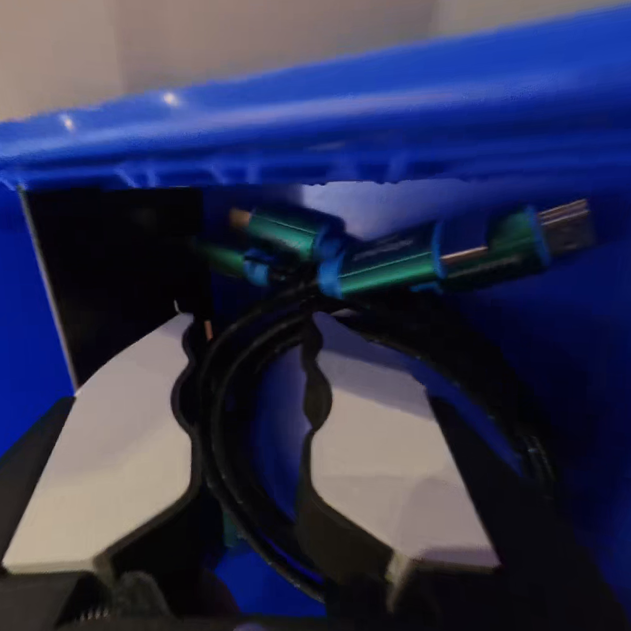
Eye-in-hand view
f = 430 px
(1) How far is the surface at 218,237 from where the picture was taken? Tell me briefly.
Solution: 167 millimetres.
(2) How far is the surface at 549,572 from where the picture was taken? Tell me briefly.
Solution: 63 millimetres, roughly.
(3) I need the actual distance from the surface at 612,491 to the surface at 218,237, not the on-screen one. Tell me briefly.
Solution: I'd say 140 millimetres.
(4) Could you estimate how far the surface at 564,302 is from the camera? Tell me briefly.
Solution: About 128 millimetres from the camera.
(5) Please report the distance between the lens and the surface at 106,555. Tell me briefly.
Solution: The surface at 106,555 sits about 56 millimetres away.
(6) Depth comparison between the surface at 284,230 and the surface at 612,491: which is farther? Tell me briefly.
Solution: The surface at 284,230 is farther.
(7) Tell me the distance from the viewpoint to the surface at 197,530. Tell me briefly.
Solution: Close to 70 millimetres.
